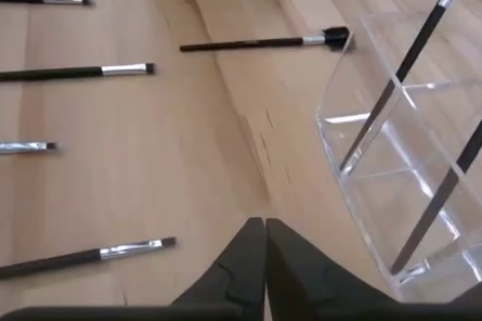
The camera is 18 cm above the tabletop.
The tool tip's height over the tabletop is 8 cm.
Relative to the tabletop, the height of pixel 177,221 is 0 cm.
